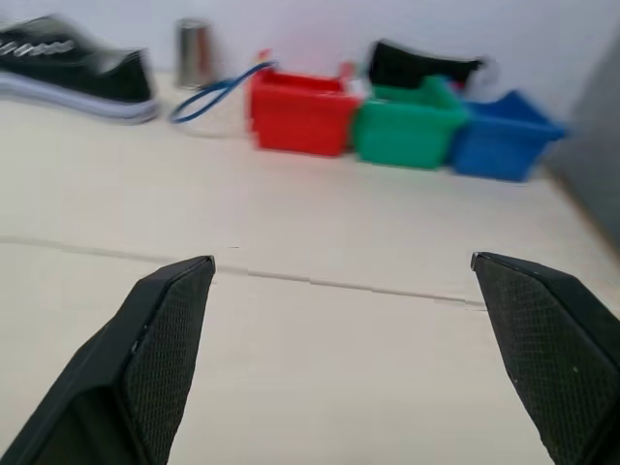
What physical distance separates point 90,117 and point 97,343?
0.48 m

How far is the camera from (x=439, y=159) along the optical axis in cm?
49.6

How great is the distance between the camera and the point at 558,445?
6.9 centimetres

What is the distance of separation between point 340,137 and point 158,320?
0.43 meters

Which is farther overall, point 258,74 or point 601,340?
point 258,74

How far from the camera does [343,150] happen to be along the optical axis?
492 millimetres

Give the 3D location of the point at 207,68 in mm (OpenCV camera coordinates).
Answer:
(-148, -246, 570)

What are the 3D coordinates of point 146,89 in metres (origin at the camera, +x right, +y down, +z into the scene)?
(-0.195, -0.174, 0.463)

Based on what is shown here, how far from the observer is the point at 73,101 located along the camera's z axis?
1.478 ft

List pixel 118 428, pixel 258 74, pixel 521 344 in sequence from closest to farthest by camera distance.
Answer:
pixel 118 428, pixel 521 344, pixel 258 74

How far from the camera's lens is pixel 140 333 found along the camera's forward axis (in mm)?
64

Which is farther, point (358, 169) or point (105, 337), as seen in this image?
point (358, 169)

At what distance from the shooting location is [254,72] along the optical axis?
1.554 ft

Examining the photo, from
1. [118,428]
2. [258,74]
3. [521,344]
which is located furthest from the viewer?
[258,74]

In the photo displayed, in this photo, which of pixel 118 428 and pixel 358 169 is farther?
pixel 358 169

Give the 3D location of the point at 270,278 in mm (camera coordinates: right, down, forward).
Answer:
(-27, 35, 290)

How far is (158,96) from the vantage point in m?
0.53

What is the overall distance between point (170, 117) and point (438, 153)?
1.141 feet

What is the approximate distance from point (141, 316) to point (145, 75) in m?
0.47

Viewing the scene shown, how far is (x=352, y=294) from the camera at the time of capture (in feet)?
0.95

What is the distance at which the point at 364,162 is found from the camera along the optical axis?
490mm

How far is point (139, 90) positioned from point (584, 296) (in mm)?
495

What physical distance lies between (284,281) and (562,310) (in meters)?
0.23
